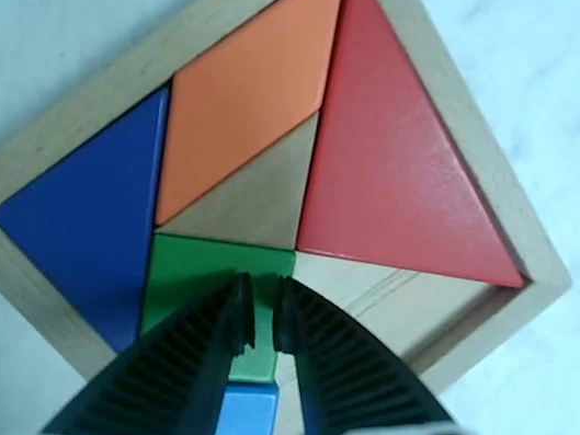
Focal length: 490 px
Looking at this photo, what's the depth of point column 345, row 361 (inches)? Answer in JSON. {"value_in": 3.8}
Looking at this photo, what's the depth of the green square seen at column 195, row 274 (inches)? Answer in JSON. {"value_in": 4.7}
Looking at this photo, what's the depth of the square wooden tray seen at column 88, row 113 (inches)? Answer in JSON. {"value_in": 4.4}
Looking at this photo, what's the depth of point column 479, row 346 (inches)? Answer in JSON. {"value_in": 5.6}
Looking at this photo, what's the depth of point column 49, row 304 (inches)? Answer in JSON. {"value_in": 4.5}
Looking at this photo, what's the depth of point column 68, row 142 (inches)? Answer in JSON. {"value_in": 4.4}
